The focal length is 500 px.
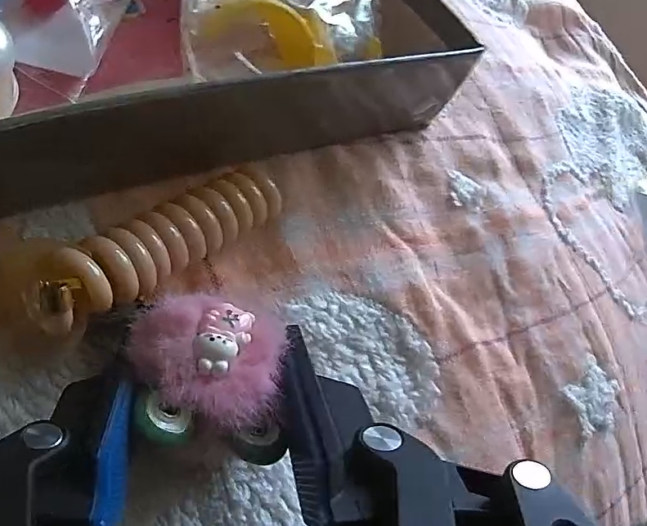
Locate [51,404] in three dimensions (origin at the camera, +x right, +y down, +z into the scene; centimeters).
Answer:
(-6.0, 3.4, 10.0)

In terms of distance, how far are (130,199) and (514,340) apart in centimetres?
13.3

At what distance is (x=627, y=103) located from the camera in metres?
0.326

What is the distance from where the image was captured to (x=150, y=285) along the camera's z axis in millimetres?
111

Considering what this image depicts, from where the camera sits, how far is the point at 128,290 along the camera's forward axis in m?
0.105

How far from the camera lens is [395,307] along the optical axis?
0.152 meters

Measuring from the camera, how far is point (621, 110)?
0.315 metres

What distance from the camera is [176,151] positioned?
124 mm

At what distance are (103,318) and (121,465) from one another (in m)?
0.043

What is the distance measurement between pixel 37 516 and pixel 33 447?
0.045 feet

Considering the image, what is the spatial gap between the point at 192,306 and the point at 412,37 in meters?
0.140

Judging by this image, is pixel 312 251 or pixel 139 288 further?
pixel 312 251

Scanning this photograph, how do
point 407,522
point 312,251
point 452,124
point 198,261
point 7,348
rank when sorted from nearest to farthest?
point 407,522
point 7,348
point 198,261
point 312,251
point 452,124

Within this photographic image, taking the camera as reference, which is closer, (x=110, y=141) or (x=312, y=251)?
(x=110, y=141)

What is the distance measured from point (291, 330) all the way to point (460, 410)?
66mm

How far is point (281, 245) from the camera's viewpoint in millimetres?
145

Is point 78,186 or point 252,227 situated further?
point 252,227

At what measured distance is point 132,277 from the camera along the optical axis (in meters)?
0.105

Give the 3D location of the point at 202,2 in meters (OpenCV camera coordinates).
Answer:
(-0.030, -0.070, 0.120)

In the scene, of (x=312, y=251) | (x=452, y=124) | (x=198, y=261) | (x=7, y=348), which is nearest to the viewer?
(x=7, y=348)

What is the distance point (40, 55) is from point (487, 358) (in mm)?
170

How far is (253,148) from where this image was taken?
144 mm

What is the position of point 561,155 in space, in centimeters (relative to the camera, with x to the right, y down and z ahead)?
(12.8, -5.2, 24.0)
